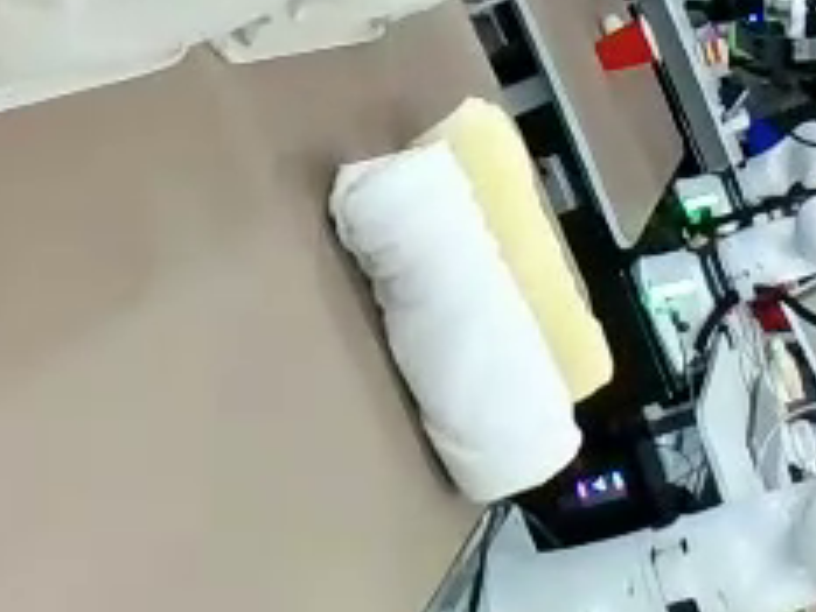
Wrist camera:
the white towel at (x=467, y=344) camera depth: 28.1 inches
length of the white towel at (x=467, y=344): 8.1 inches
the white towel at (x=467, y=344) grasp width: 3.2 inches
